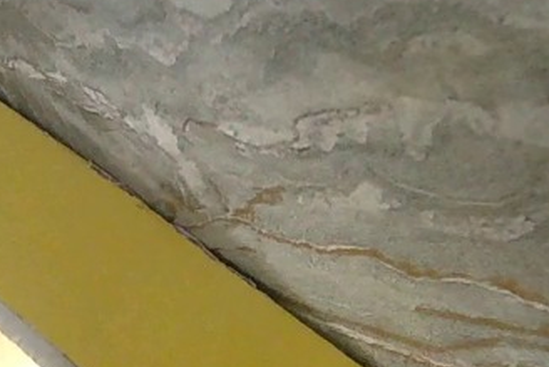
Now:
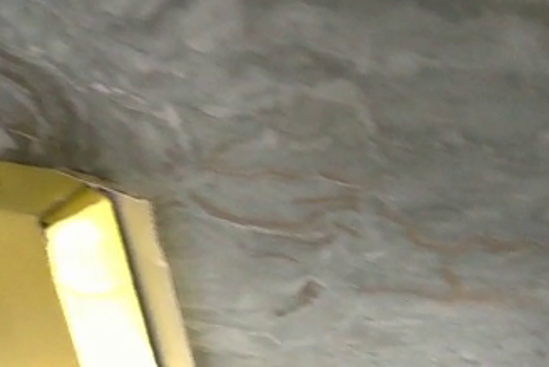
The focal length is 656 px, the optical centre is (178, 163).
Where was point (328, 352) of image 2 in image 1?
out of view
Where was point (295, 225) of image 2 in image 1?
[430, 344]
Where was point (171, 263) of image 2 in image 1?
hidden
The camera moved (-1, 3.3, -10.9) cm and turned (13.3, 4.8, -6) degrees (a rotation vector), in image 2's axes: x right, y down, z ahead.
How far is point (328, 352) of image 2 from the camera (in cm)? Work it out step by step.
Match in image 1: out of view, so can't triangulate
Depth by eye ≈ 21.3 cm
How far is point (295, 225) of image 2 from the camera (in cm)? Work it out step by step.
Match in image 1: (430, 344)
Lens distortion: small
With the camera's turn undone = (430, 344) rotated by (-13.3, -4.8, 6) degrees = (361, 540)
Shift in y = 540 - 225 = 315 px
Pixels from centre = 540 - 163 = 377 px
Depth = (focal length × move down - pixels from centre × move ahead) / shift = (656 × 3.3 - 377 × (-10.9)) / 315 = (2164.8 - (-4109.3)) / 315 = 6274.1 / 315 = 19.9 cm
